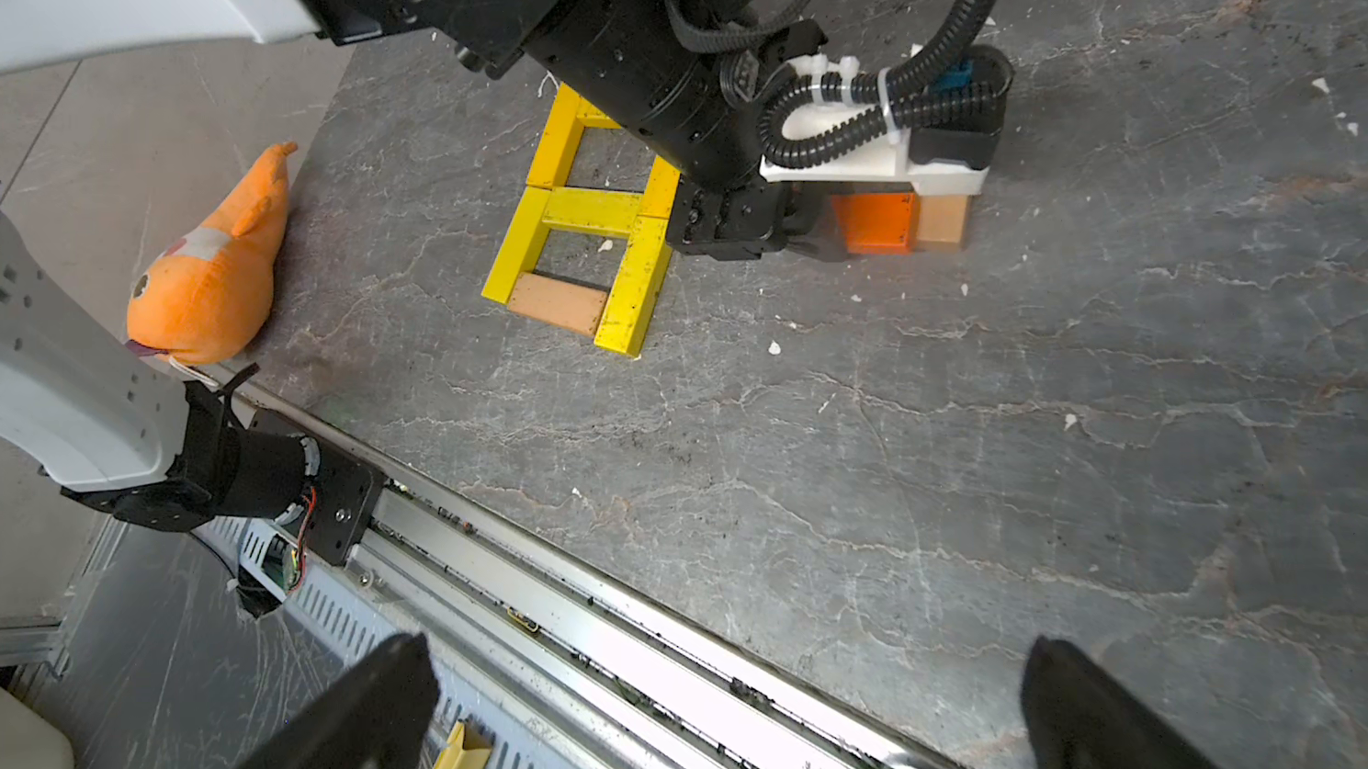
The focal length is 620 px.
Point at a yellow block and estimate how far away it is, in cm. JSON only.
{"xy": [630, 306], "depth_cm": 41.1}
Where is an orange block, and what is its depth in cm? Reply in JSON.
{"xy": [875, 218], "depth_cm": 34.1}
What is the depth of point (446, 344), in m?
0.499
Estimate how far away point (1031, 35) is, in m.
0.360
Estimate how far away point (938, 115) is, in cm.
22.1
